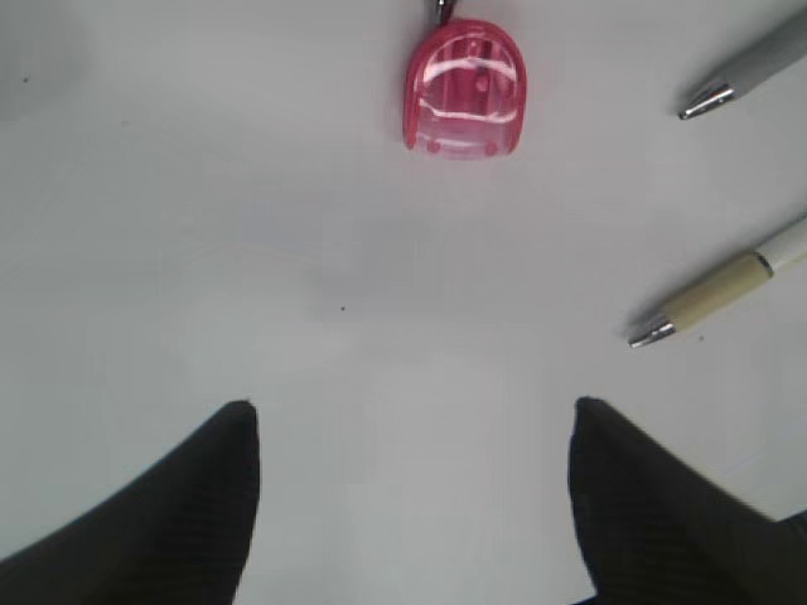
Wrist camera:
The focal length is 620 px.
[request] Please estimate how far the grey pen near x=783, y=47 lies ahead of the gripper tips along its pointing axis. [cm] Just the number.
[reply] 10.7
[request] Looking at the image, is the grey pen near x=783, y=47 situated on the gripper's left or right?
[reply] right
